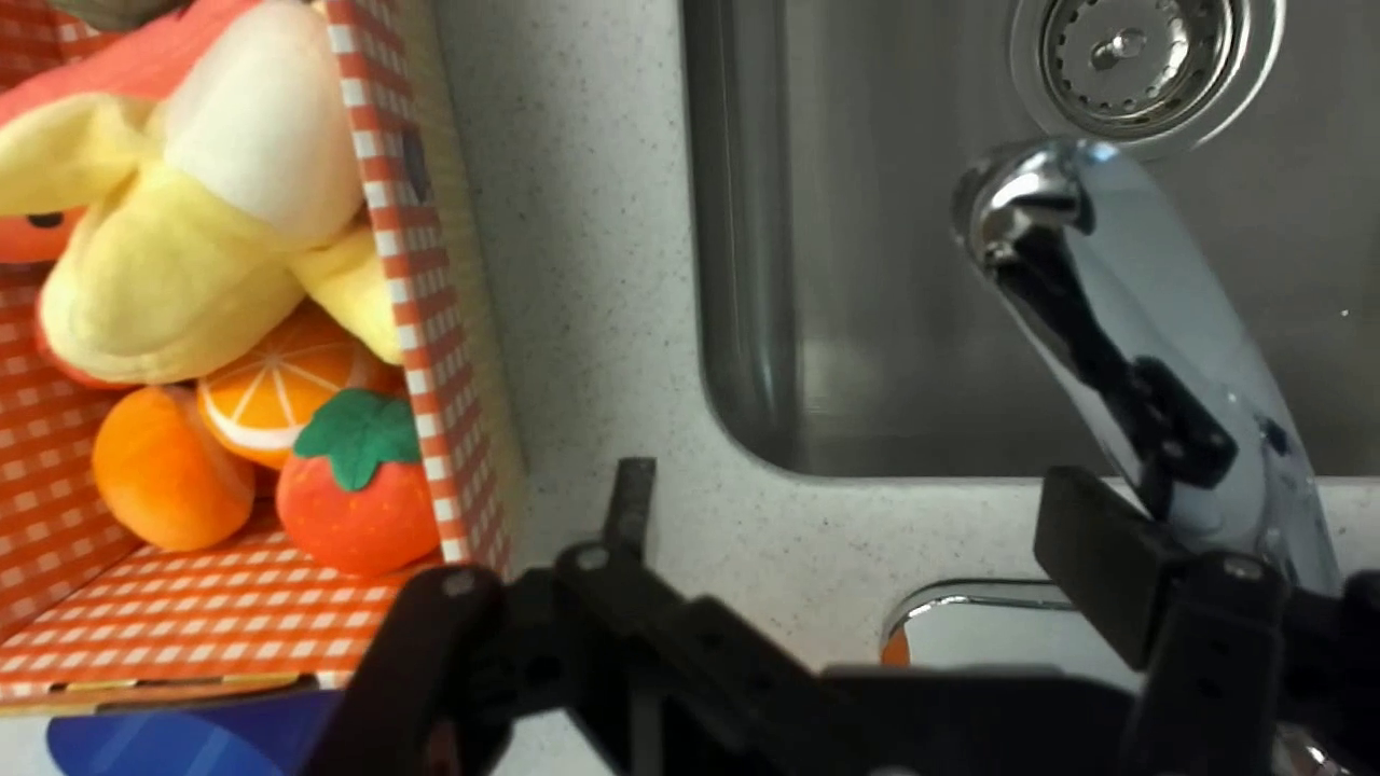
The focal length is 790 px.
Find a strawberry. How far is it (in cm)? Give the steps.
Position in the image: (362, 516)
Opposite edges: (331, 398), (369, 575)
Size in pixels = √((369 - 331)² + (575 - 398)²) = 181 px
Real size ≈ 5.2 cm
Depth = focal length × real size / size in pixels = 790 × 5.2 / 181 = 22.7 cm
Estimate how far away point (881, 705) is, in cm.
8.7
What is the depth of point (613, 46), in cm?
25.3
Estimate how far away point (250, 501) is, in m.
0.269
